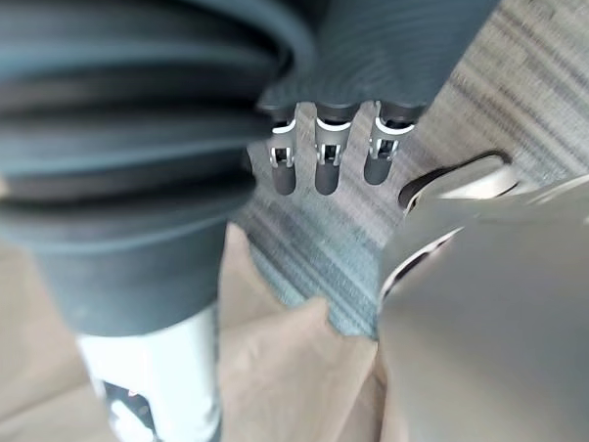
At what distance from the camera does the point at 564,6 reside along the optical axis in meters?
0.452

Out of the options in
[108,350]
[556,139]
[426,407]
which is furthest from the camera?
[556,139]

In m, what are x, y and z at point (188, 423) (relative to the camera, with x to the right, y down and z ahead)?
(-0.028, 0.054, 0.076)

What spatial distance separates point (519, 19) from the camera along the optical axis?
472mm

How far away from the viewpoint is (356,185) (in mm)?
587

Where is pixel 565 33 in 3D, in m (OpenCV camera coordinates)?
(0.412, -0.285, 0.457)

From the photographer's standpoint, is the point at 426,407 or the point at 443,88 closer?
the point at 426,407

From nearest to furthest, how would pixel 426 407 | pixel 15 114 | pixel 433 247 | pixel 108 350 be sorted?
pixel 15 114, pixel 108 350, pixel 426 407, pixel 433 247

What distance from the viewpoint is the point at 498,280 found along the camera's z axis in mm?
129

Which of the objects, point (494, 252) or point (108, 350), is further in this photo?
point (494, 252)

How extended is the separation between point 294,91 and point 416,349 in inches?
5.14

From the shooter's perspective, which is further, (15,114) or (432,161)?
(432,161)

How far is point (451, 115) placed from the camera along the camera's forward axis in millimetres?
518

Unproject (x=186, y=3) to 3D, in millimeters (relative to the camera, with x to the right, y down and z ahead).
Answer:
(-15, -30, 42)

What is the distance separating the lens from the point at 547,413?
0.280 feet

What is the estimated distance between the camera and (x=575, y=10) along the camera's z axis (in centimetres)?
44.8

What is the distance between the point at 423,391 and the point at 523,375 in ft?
0.149

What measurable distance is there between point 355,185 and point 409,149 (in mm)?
114

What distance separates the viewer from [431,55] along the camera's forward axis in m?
0.079

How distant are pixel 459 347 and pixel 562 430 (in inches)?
1.77

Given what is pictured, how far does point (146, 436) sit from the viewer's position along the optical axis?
73mm

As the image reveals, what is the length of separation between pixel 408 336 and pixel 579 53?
57.3 centimetres

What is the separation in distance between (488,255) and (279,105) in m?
0.122
